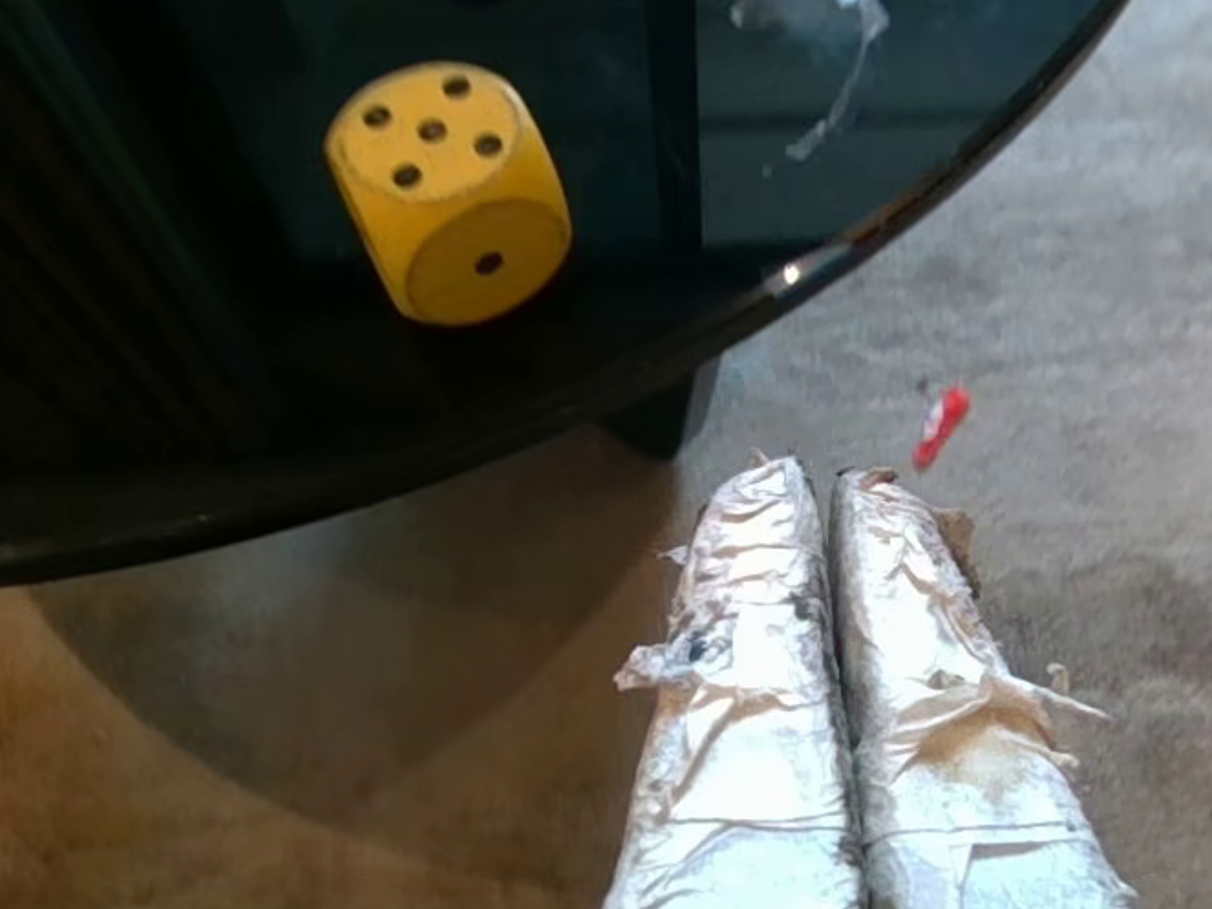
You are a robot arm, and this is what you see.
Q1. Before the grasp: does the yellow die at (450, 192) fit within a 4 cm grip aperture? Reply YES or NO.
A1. NO

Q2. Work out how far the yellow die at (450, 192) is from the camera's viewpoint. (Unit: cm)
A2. 29.2 cm, roughly.

